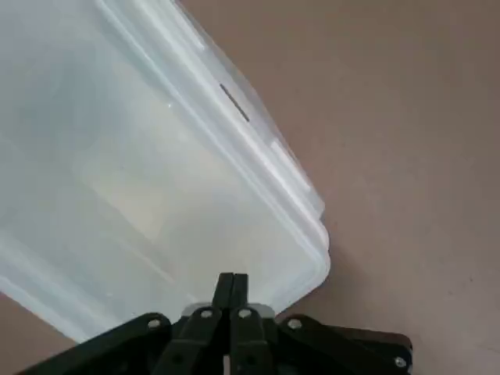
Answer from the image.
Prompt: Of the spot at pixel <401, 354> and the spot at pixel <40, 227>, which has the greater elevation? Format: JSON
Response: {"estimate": "spot at pixel <401, 354>"}

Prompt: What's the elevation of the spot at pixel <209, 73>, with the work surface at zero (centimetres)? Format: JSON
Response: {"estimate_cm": 11.1}

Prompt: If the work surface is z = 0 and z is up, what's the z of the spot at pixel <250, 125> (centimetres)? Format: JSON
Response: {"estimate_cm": 11.0}

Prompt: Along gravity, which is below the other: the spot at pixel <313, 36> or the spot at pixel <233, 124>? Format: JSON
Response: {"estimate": "spot at pixel <313, 36>"}

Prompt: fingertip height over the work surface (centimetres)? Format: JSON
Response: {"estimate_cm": 13.9}

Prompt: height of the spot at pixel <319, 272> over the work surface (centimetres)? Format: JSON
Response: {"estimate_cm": 2.6}

